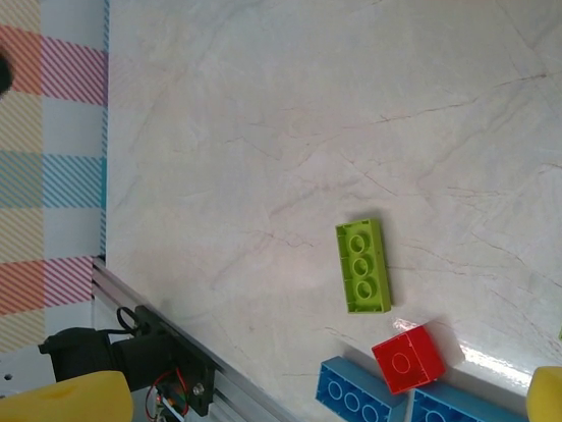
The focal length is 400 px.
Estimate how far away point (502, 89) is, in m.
0.216
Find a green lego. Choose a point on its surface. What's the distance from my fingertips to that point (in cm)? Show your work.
Where the fingertips would meet: pixel (327, 389), depth ~ 9.3 cm
Green lego: pixel (358, 238), depth ~ 28.2 cm
Forward = object depth - fingertip depth = 28.2 - 9.3 = 18.9 cm
Right of the fingertips ~ 2.5 cm
Down from the fingertips ~ -3.6 cm
Total distance = sqrt(forward**2 + right**2 + down**2) = sqrt(18.9**2 + 2.5**2 + (-3.6)**2) = 19.4 cm
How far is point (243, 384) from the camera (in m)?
0.407
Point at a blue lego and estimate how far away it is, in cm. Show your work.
Position in the image: (349, 390)
Edges: (346, 420), (374, 377)
Apparent span = sqrt((374 - 346)**2 + (420 - 377)**2) = 51 px
Real span ~ 3.7 cm
Depth = focal length * real span / apparent span = 400 * 3.7 / 51 = 29.0 cm
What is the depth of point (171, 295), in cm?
50.5
